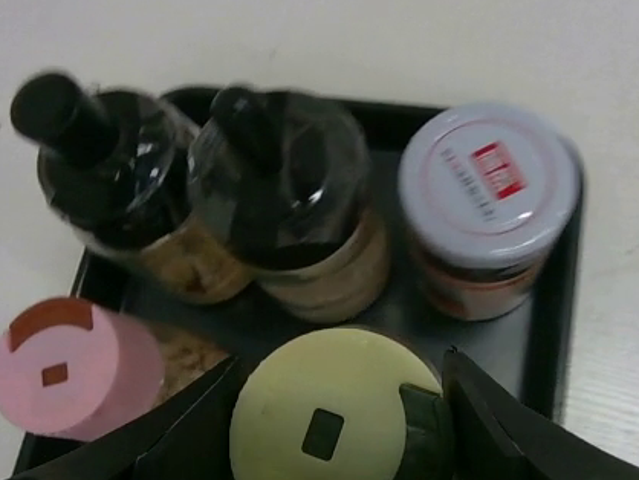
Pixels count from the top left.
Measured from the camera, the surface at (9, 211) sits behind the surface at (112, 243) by 0.130 metres.
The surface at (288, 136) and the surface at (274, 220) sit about 0.030 metres from each other.
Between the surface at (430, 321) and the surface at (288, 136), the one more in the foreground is the surface at (288, 136).
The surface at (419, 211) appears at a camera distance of 0.208 metres.
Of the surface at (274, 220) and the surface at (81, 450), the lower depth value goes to the surface at (81, 450).
